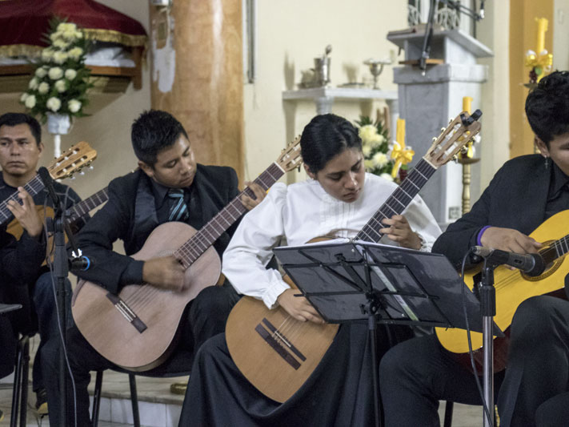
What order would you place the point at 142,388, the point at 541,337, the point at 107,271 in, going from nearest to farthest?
the point at 541,337 → the point at 107,271 → the point at 142,388

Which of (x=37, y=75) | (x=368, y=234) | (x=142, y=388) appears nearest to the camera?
(x=368, y=234)

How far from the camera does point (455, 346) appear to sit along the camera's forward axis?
9.38 ft

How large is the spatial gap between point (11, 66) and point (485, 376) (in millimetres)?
4988

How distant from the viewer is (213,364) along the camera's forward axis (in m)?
3.36

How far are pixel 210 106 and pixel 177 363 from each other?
2701mm

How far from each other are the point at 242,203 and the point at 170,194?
1.27 ft

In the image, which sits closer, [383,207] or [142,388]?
[383,207]

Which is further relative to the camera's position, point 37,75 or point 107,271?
point 37,75

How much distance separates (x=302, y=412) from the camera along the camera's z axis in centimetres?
321

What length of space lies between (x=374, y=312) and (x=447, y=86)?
277 centimetres

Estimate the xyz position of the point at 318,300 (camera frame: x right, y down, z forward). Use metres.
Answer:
(0.11, 0.28, 2.84)

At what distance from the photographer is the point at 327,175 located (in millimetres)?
3379

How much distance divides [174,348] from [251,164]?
390 cm

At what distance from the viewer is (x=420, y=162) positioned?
3192 mm

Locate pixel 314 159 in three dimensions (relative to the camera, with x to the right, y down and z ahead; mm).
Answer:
(114, -209, 3380)

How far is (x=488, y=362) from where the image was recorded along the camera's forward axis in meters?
2.42

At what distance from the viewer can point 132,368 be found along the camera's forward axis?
11.8ft

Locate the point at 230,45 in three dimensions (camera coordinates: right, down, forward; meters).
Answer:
(-0.37, -1.15, 6.04)

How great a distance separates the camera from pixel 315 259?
2.69m

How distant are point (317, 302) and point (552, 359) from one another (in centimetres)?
75

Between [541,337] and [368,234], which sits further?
[368,234]

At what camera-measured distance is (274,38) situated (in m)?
7.49
